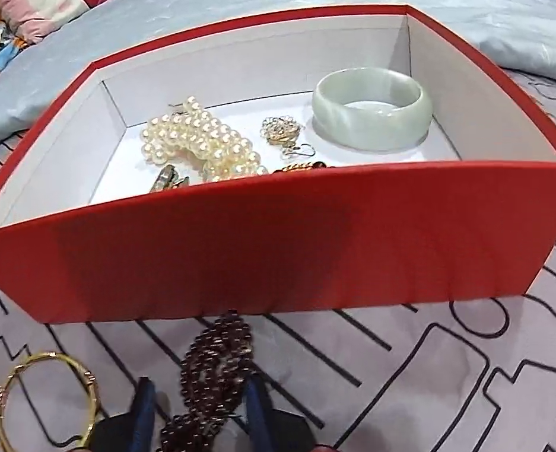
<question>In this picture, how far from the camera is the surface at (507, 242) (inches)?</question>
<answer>Around 4.1 inches.</answer>
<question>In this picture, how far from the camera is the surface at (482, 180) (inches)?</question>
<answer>Around 3.5 inches.</answer>
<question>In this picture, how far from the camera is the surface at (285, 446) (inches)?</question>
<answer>Around 3.0 inches.</answer>
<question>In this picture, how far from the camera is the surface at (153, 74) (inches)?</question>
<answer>Around 9.6 inches.</answer>
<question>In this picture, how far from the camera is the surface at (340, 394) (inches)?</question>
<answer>Around 4.5 inches.</answer>
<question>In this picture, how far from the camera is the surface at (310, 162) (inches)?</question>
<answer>Around 7.9 inches.</answer>
